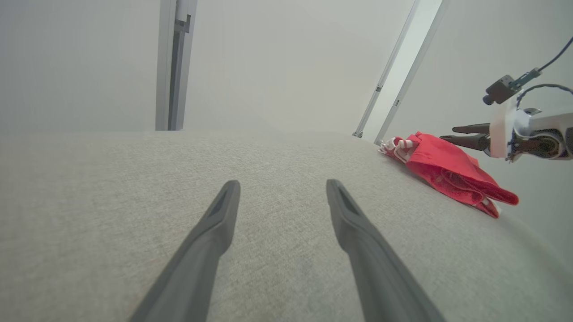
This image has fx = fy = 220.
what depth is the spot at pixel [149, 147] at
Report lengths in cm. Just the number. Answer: 19.1
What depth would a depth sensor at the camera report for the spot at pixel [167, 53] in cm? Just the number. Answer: 44.0
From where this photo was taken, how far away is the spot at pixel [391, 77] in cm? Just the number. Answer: 103.5
